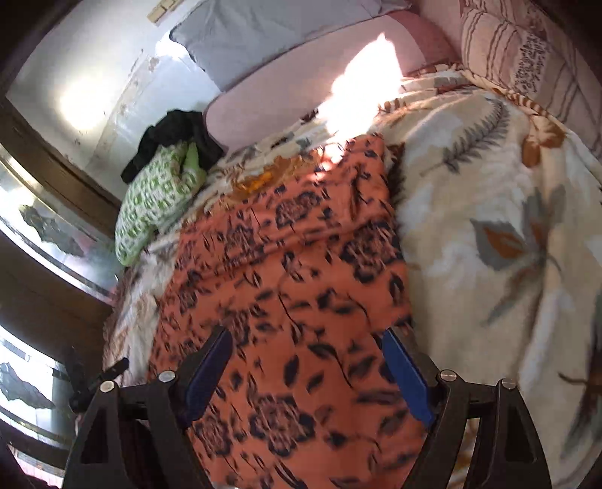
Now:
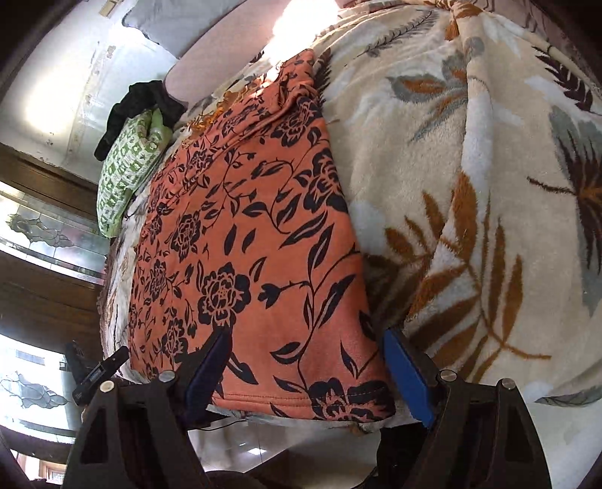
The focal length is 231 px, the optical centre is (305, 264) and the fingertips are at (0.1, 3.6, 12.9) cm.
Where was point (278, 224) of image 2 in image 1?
[350, 378]
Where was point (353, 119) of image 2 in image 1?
[435, 273]
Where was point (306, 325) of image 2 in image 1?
[369, 472]
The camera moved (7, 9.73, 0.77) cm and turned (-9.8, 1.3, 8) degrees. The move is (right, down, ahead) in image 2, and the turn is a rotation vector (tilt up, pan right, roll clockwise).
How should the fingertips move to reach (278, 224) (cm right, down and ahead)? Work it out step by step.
Same point in image 1: (350, 378)
Lens distortion: too large to triangulate
Depth ≈ 19.3 cm
Right of the camera = (x - centre x) * depth / focal length = (278 - 305) * 19.3 / 231 = -2.3 cm
Down from the camera = (y - centre y) * depth / focal length = (224 - 264) * 19.3 / 231 = -3.3 cm
Offset = (right, down, depth) - fingertips = (-2.3, -3.3, 19.3) - (0.1, 3.6, 12.9) = (-2.4, -6.9, 6.4) cm
Between the fingers? no
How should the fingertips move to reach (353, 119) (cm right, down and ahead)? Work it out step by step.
Same point in image 1: (435, 273)
Lens distortion: too large to triangulate
Depth ≈ 18.4 cm
Right of the camera ≈ 4.6 cm
Down from the camera ≈ -13.7 cm
Offset = (right, down, depth) - fingertips = (4.6, -13.7, 18.4) - (0.1, 3.6, 12.9) = (4.5, -17.3, 5.5) cm
Between the fingers? no
